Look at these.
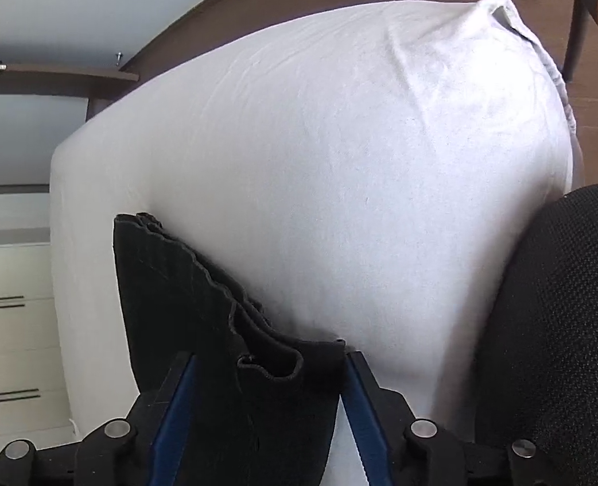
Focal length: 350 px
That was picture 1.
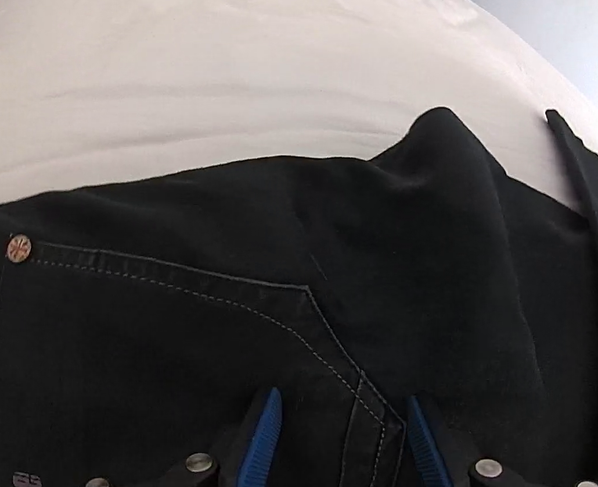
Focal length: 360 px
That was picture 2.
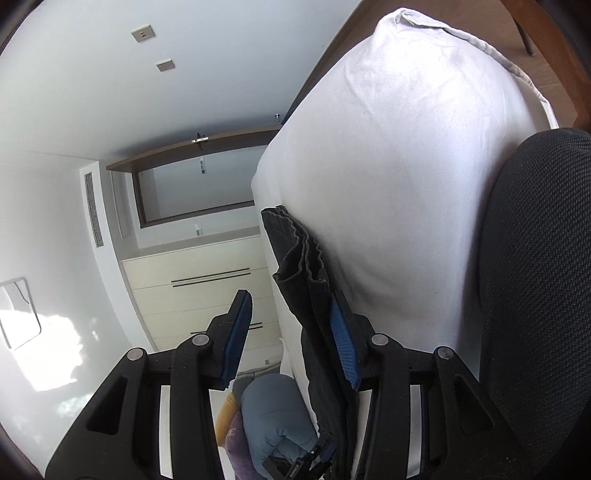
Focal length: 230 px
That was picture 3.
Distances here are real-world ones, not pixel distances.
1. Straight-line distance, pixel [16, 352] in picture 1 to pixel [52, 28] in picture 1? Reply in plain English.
Looks like 2.38 m.
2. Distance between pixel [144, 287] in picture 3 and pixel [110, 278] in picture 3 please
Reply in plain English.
~0.53 m
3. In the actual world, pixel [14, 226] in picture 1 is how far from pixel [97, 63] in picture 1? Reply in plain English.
About 1.50 m apart.
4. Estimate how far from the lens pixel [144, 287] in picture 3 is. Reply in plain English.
It's roughly 2.61 m from the lens.
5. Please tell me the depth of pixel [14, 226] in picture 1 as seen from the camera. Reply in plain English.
It's about 2.25 m away.
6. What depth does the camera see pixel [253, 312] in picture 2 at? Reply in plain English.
Approximately 0.13 m.
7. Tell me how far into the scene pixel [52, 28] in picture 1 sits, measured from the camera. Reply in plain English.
I'd estimate 1.34 m.
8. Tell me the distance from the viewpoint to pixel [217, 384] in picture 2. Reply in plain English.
Somewhere near 0.11 m.
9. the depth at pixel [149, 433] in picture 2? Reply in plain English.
Its depth is about 0.10 m.
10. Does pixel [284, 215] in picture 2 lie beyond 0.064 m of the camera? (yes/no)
Yes.
